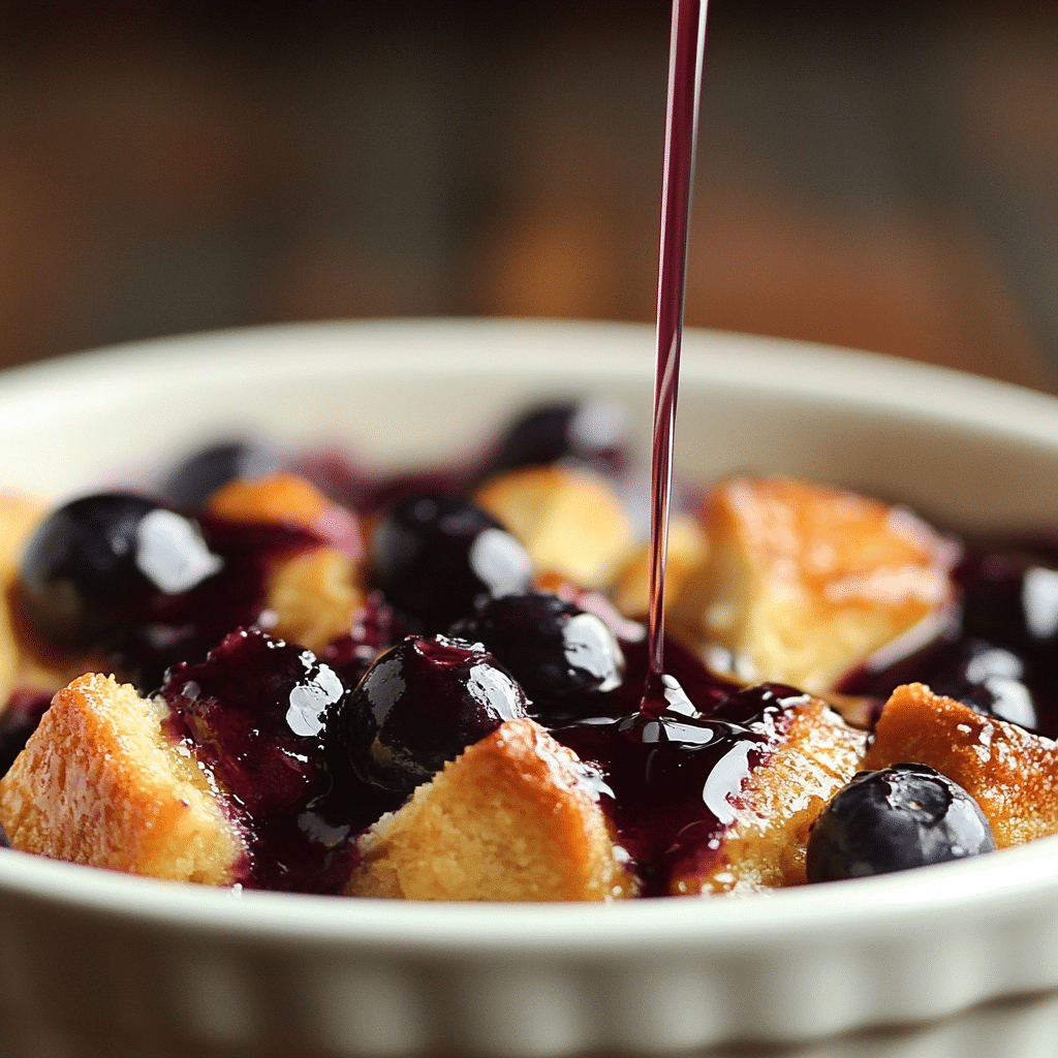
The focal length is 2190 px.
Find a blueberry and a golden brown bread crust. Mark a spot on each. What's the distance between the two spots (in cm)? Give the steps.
Blueberry: at (106, 564), depth ≈ 17.8 cm
Golden brown bread crust: at (808, 580), depth ≈ 19.3 cm
Offset across the image ≈ 5.9 cm
Depth offset = 19.3 - 17.8 = 1.5 cm
Distance = sqrt(offset across the image^2 + depth offset^2) = sqrt(5.9^2 + 1.5^2) = 6.1 cm
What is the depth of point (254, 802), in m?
0.152
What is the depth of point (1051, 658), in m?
0.189
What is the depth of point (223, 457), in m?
0.220
